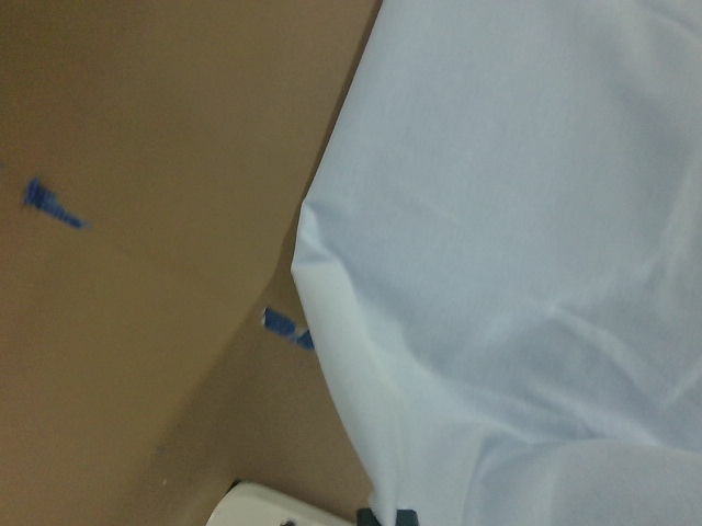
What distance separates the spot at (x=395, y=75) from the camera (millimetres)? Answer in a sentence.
The spot at (x=395, y=75) is at a depth of 270 mm.

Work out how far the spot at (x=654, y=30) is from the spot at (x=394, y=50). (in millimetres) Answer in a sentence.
Taking depth into account, the spot at (x=654, y=30) and the spot at (x=394, y=50) are 152 mm apart.

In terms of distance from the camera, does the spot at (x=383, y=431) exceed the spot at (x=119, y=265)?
No.

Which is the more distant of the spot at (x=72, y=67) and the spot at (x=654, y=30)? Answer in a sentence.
In terms of distance to the camera, between the spot at (x=72, y=67) and the spot at (x=654, y=30) the larger belongs to the spot at (x=654, y=30).

